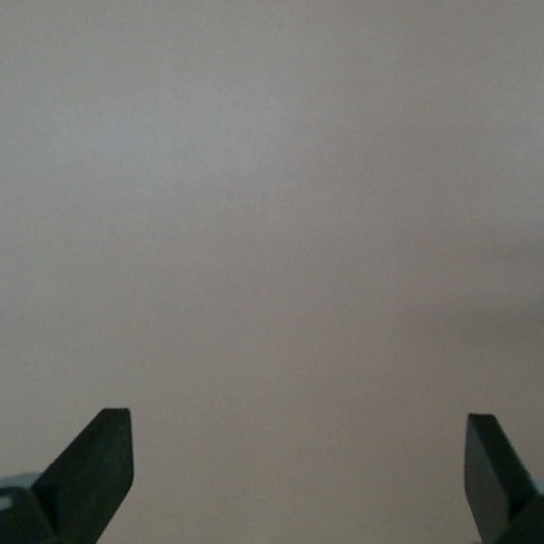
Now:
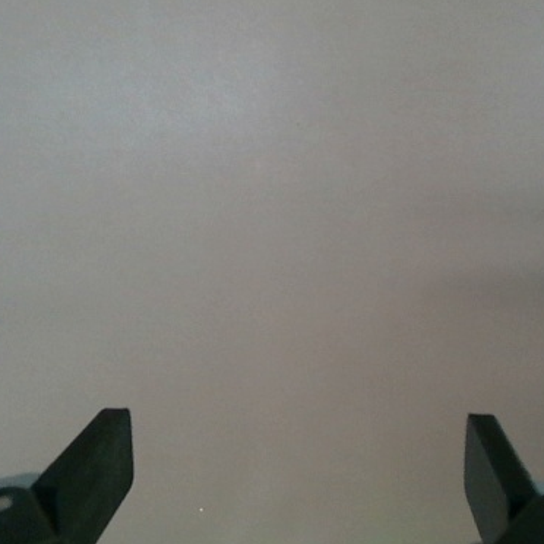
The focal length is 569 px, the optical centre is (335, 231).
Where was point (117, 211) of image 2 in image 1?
[129, 257]
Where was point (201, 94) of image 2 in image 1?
[218, 147]
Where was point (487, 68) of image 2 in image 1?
[496, 134]
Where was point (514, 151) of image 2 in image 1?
[519, 214]
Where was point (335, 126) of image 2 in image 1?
[347, 184]
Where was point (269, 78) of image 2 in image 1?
[285, 135]
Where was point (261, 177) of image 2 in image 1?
[272, 230]
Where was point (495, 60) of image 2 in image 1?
[503, 127]
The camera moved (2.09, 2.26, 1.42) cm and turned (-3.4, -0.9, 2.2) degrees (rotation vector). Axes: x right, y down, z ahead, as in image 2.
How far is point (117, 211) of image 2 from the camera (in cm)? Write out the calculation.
Match in image 1: (129, 257)
Lens distortion: small
Corrected for the turn = (129, 257) rotated by (3.4, 0.9, -2.2) degrees = (140, 231)
Shift in x = 140 − 117 = 23 px
Pixels from centre = 140 − 335 = -195 px
Depth = (focal length × move right − pixels from centre × move ahead) ÷ shift = (569 × 2.09 − (-195) × 1.42) ÷ 23 = (1189.21 − (-276.9)) ÷ 23 = 1466.11 ÷ 23 = 63.7 cm
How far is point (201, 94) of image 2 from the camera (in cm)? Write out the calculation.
Match in image 1: (218, 147)
Lens distortion: small
Corrected for the turn = (218, 147) rotated by (3.4, 0.9, -2.2) degrees = (222, 117)
Shift in y = 117 − 94 = 23 px
Pixels from centre = 117 − 231 = -114 px
Depth = (focal length × move down − pixels from centre × move ahead) ÷ shift = (569 × 2.26 − (-114) × 1.42) ÷ 23 = (1285.94 − (-161.88)) ÷ 23 = 1447.82 ÷ 23 = 62.9 cm
